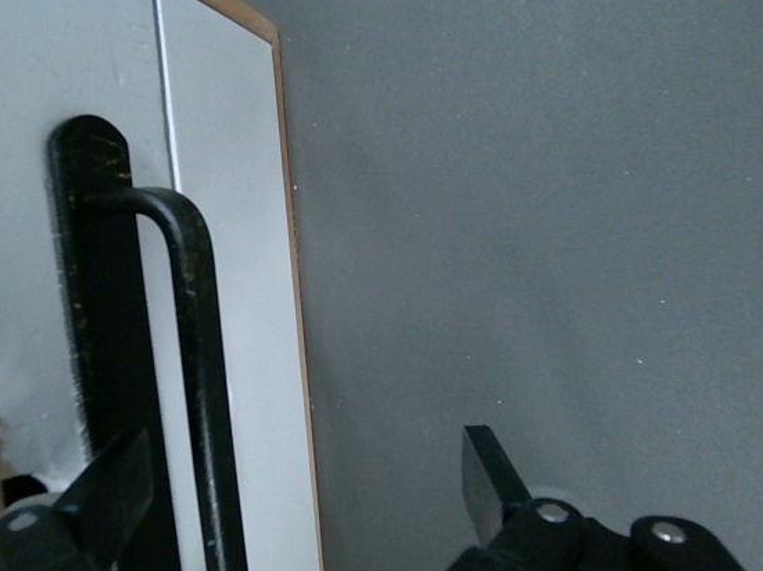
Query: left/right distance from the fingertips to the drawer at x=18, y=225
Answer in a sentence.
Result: Centering the tool tip on the drawer at x=18, y=225 calls for a sideways translation of 2.7 inches to the left.
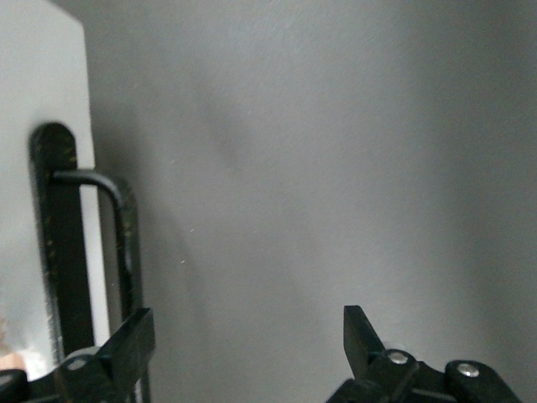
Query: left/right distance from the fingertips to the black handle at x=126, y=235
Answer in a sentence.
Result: Centering the tool tip on the black handle at x=126, y=235 calls for a sideways translation of 2.3 inches to the left.
